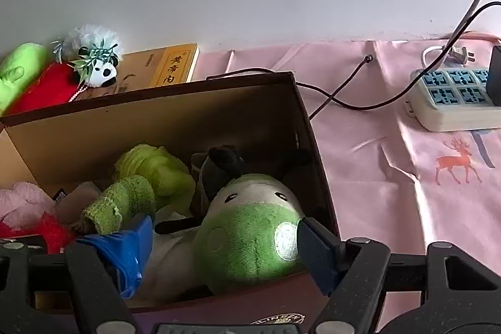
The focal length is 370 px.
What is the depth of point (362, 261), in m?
0.081
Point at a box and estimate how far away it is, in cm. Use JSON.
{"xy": [62, 146], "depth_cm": 38.1}
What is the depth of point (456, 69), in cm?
42.6
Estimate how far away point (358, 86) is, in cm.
47.9
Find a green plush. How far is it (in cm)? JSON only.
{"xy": [246, 239], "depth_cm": 19.9}
